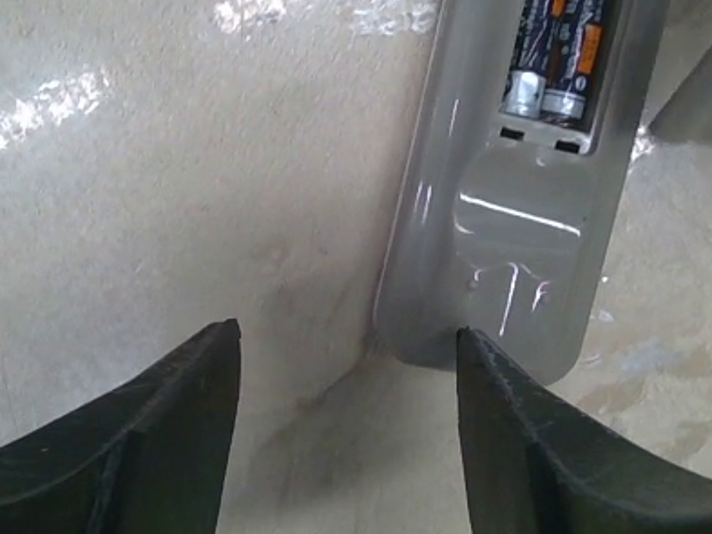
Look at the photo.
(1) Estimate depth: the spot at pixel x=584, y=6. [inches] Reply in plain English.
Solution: In camera coordinates, the spot at pixel x=584, y=6 has a depth of 5.7 inches.
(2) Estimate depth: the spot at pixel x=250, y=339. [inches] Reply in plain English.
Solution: In camera coordinates, the spot at pixel x=250, y=339 has a depth of 6.8 inches.
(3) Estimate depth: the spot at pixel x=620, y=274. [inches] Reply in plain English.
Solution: In camera coordinates, the spot at pixel x=620, y=274 has a depth of 7.0 inches.
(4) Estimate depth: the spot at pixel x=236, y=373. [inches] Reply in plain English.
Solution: In camera coordinates, the spot at pixel x=236, y=373 has a depth of 5.7 inches.
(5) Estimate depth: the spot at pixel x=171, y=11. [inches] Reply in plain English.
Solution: In camera coordinates, the spot at pixel x=171, y=11 has a depth of 6.2 inches.
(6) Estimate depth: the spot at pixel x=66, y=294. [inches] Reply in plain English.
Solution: In camera coordinates, the spot at pixel x=66, y=294 has a depth of 6.6 inches.
